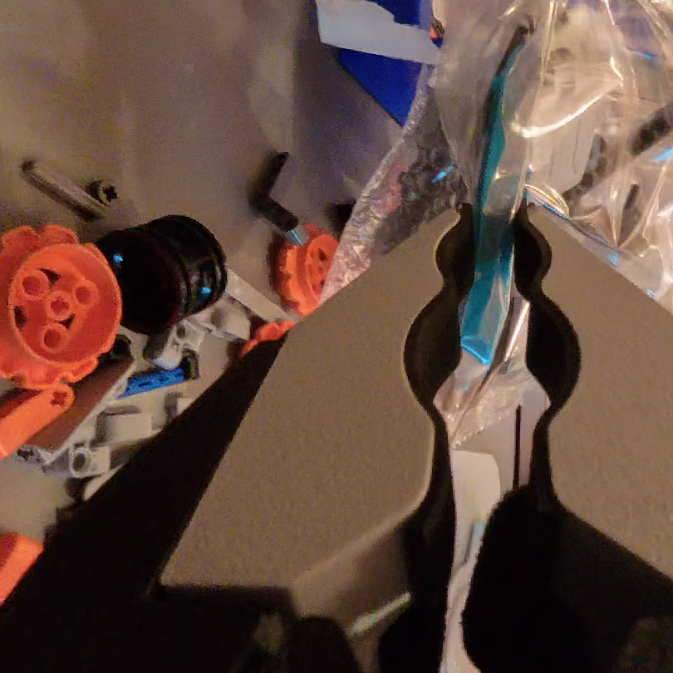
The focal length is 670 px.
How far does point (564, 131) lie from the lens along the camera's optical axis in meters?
0.143

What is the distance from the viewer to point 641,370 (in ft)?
0.272

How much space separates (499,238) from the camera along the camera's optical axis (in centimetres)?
13.0

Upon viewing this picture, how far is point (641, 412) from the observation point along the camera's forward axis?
0.077 meters

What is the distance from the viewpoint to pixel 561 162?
0.146 metres

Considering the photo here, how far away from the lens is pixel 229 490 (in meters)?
0.079

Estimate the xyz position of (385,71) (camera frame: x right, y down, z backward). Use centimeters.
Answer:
(2.6, -12.9, -31.7)

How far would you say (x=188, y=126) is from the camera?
0.240m

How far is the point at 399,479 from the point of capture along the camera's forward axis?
2.98 inches

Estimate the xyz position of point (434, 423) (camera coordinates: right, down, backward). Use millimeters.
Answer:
(13, 10, -82)

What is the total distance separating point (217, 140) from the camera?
252 millimetres

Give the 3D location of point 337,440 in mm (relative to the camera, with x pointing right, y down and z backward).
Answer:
(1, 12, -82)
